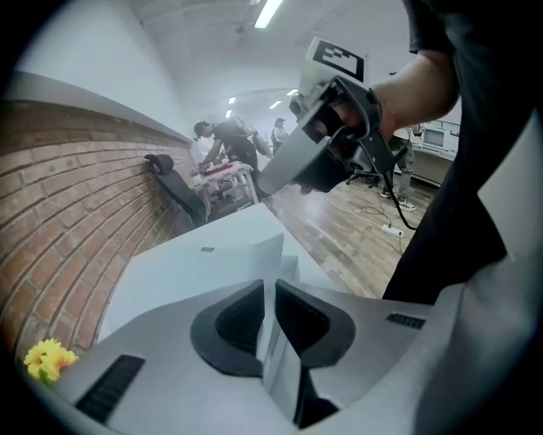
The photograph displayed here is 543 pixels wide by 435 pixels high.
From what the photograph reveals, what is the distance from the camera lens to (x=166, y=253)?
33.7cm

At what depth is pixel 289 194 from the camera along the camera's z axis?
2.288 meters

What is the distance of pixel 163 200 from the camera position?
0.781 metres

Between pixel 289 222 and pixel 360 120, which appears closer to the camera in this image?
pixel 360 120

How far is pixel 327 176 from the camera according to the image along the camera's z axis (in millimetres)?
156

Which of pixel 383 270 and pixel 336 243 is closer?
pixel 383 270

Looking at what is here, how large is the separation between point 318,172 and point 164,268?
1.393ft

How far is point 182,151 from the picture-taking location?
5.297 ft

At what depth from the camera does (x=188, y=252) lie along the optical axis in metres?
0.318

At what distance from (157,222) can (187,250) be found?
0.543 meters

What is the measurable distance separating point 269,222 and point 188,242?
0.858ft

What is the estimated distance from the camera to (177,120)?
1244mm

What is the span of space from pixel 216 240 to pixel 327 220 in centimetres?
147.2

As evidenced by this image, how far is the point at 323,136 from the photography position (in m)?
0.097

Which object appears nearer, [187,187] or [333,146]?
[333,146]

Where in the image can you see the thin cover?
(230,264)

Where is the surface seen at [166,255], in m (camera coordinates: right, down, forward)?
(-0.316, 0.119, 0.329)

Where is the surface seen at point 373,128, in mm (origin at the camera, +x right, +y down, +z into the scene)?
(100, -84, 86)
